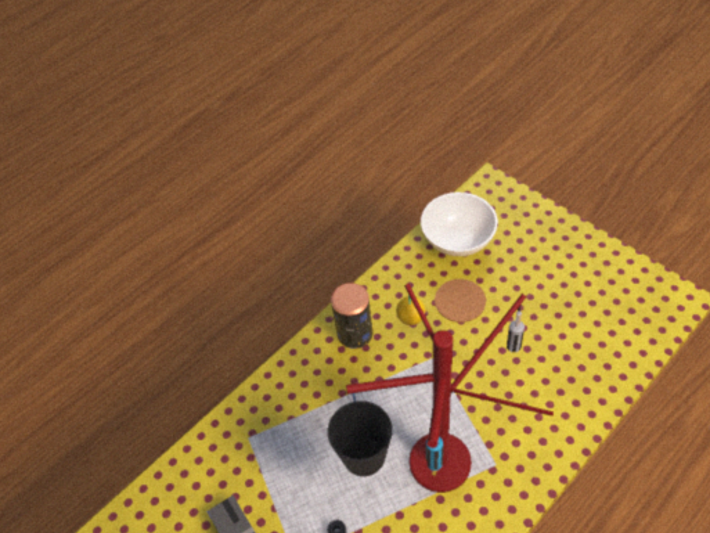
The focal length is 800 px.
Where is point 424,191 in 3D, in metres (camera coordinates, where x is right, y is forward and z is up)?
(0.227, 2.623, 0.245)

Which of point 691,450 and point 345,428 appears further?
point 691,450

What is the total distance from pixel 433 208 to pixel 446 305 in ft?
0.69

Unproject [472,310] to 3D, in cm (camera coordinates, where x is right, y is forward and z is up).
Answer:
(21.8, 147.6, -8.2)

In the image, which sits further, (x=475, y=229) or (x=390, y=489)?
(x=475, y=229)

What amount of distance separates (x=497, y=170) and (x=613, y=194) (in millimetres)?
1020

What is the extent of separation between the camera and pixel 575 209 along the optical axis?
2529mm

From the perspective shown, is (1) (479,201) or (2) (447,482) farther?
(1) (479,201)

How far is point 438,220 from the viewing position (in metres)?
1.59

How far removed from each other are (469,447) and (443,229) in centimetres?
46.3

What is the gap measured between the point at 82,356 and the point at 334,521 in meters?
1.34

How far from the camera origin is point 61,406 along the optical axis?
2254 mm

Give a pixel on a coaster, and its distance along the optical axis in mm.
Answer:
(460,301), 1491 mm

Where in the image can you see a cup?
(360, 436)

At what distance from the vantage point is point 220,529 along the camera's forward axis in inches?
48.67

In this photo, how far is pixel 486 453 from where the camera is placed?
131.4 cm

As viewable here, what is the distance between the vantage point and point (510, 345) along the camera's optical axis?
1.21 metres

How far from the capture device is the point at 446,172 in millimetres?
2666

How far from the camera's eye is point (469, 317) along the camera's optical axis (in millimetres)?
1468

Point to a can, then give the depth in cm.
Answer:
[352, 316], 136.0 cm

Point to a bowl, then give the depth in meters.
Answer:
(458, 223), 1.599 meters
